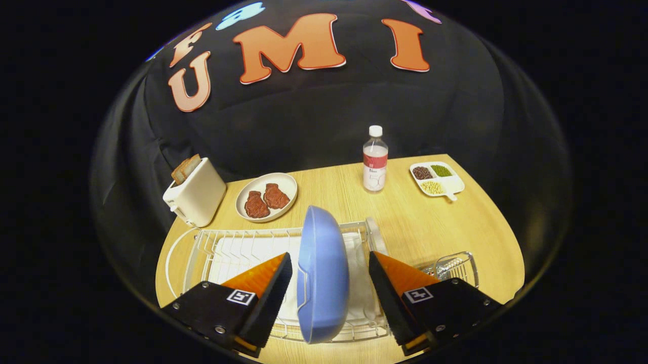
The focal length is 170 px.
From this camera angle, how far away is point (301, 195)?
46.1 cm

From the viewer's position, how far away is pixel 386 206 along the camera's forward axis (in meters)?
0.384

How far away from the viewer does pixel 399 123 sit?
0.502 metres

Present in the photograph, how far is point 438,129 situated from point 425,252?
527 mm

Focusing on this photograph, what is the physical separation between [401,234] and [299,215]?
24.2 centimetres

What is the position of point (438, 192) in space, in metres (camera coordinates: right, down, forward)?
(0.284, 0.012, 0.364)

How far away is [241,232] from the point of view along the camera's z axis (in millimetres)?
291

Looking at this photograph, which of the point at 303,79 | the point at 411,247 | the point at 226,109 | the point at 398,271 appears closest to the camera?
the point at 398,271

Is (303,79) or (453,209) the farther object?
(303,79)

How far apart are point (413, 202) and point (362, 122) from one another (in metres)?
0.334

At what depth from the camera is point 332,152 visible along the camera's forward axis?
0.592 m

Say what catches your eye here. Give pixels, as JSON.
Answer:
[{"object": "wooden tabletop", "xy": [482, 237]}, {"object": "white wire dish rack", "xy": [228, 248]}]

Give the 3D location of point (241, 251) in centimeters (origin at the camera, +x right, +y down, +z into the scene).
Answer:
(-19.9, 16.5, 31.4)

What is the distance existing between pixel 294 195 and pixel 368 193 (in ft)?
0.632

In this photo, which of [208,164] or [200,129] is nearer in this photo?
[208,164]

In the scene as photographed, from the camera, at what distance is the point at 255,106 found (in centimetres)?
45.4

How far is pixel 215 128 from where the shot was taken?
49.9 centimetres

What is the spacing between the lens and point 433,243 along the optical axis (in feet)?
0.906
